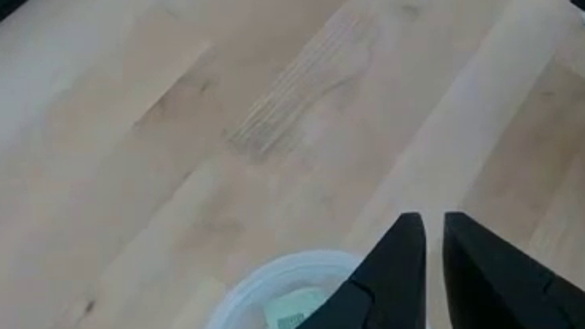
Looking through the camera, the surface at (407, 11) is about 14.0 inches away.
The depth at the surface at (574, 129) is 12.7 inches.
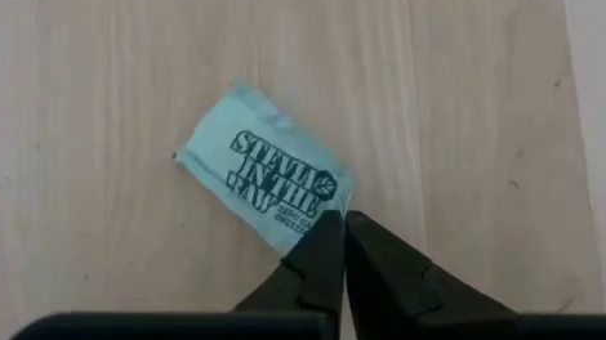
Looking through the camera, the surface at (409, 298) is about 2.5 inches away.
The depth at the Stevia packet located at (261, 184) is 4.8 inches.
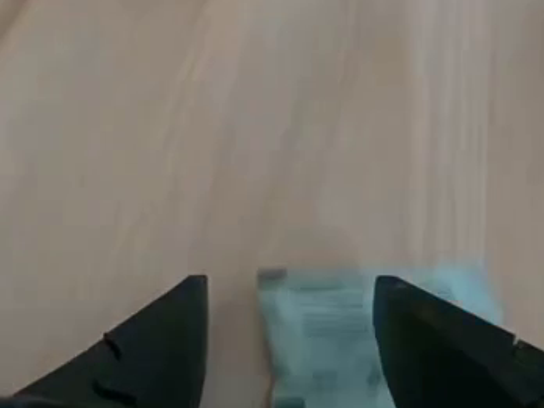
Looking through the camera, the Stevia packet located at (340, 346) is about 4.6 inches away.
The depth at the surface at (191, 258) is 4.7 inches.
